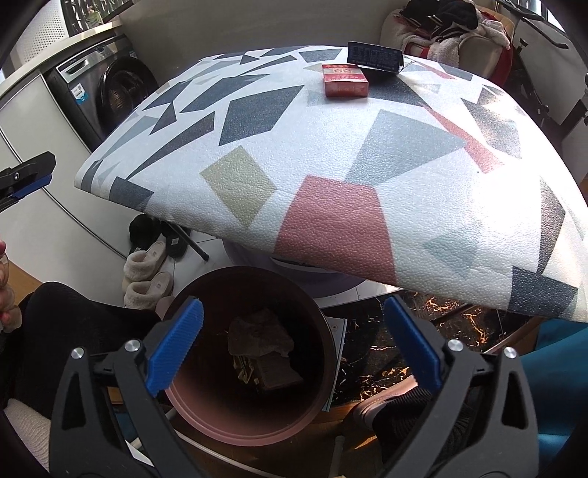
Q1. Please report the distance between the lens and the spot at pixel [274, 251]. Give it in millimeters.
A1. 163

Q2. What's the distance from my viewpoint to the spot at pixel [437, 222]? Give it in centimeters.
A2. 13.9

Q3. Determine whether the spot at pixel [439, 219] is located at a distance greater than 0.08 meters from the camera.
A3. yep

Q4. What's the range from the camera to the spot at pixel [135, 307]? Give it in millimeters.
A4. 582

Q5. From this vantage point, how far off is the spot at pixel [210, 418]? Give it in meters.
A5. 0.228

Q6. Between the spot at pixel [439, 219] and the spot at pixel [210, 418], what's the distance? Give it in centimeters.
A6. 36.5

